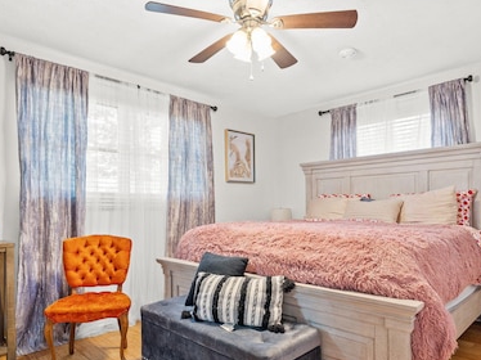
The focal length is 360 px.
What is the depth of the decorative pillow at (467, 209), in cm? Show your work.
Opposite edges: (468, 189), (462, 225)
Real size ≈ 34.9 cm
Apparent size = √((468 − 462)² + (225 − 189)²) = 36 px
Depth = focal length × real size / apparent size = 360 × 34.9 / 36 = 349.0 cm
